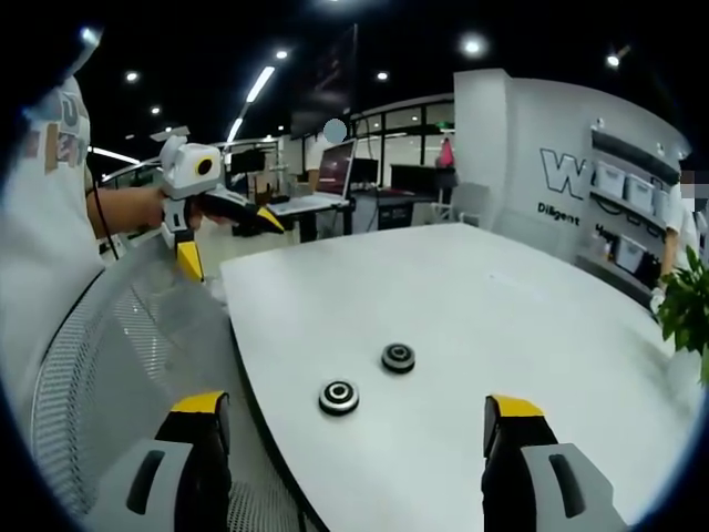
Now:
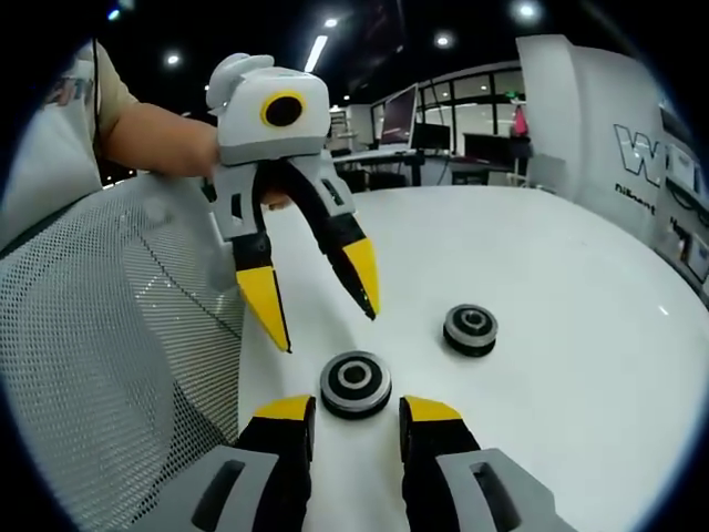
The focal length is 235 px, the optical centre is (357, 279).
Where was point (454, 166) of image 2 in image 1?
[381, 201]
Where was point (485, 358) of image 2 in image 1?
[410, 373]
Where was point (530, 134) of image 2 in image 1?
[455, 165]
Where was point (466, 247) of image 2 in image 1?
[392, 297]
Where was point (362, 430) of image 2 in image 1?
[349, 420]
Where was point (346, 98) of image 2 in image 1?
[280, 128]
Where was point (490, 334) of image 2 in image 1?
[410, 359]
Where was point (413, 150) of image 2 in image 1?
[347, 201]
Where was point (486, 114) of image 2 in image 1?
[415, 143]
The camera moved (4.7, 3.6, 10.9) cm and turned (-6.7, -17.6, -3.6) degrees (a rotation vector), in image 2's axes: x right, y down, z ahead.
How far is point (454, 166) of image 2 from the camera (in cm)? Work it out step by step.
Same point in image 1: (381, 201)
Lens distortion: too large to triangulate
Depth ≈ 169.5 cm
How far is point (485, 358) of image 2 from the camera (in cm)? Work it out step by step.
Same point in image 1: (410, 373)
Lens distortion: too large to triangulate
Depth ≈ 14.7 cm
